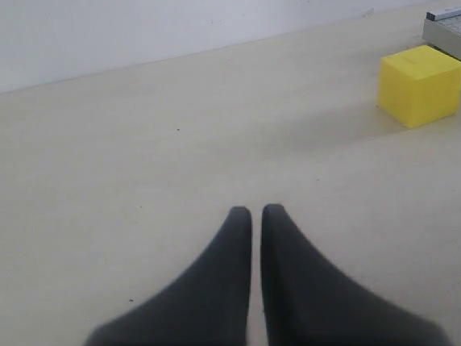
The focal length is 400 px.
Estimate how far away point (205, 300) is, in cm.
6.5
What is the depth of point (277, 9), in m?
0.662
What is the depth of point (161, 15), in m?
0.623
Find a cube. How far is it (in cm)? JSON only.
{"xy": [421, 80], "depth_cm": 39.7}
